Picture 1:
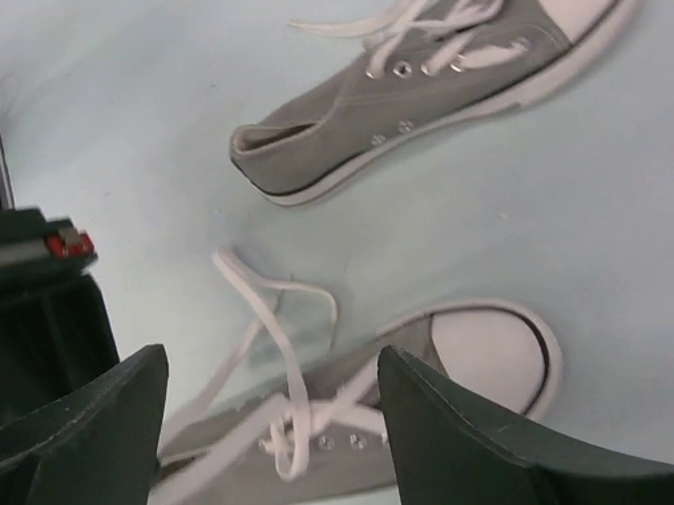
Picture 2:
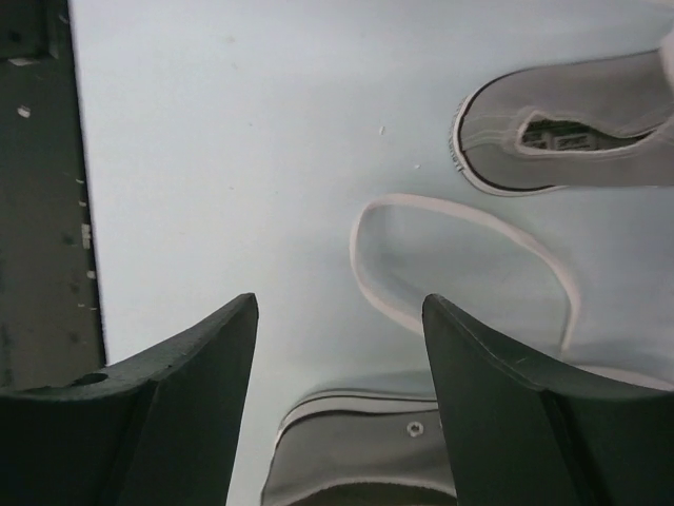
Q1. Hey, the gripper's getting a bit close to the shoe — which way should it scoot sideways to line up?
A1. Right.

